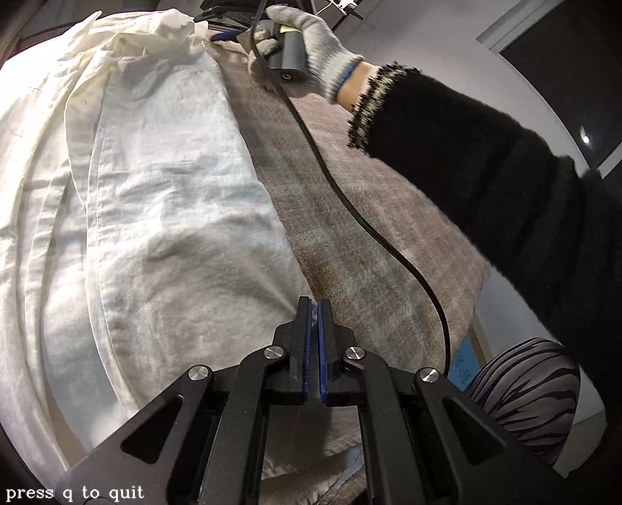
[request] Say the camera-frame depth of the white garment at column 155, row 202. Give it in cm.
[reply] 11.6
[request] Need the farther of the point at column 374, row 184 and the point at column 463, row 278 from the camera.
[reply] point at column 463, row 278
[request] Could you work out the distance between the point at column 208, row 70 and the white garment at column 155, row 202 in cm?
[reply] 18.2
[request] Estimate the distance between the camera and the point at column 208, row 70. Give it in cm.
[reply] 19.0
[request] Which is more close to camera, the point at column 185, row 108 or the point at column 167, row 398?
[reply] point at column 167, row 398
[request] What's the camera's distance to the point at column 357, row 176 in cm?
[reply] 25.1
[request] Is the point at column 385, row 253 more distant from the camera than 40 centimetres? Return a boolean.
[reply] False
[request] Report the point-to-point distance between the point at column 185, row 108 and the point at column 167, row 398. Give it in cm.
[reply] 20.0
